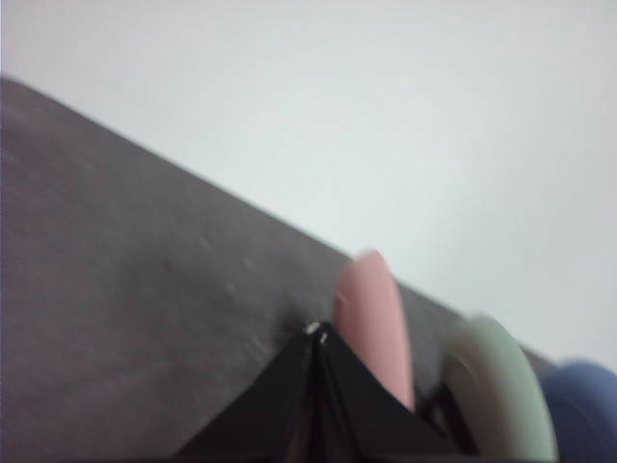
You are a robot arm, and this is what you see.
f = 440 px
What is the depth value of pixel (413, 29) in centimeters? 66.2 cm
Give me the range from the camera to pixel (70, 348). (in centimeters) 33.8 cm
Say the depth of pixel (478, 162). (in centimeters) 76.3 cm
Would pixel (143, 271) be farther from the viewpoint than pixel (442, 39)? nope
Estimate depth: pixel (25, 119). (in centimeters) 57.7 cm
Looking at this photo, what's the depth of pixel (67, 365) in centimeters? 32.5 cm
